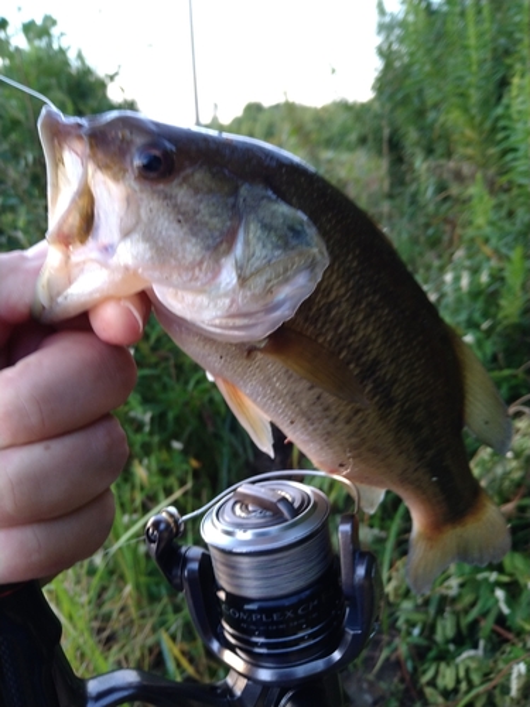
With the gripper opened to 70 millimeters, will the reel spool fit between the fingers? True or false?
True.
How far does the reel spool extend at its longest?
Approximately 59 millimeters.
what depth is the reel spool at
Approximately 288 millimeters.
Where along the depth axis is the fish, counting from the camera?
Approximately 284 millimeters.
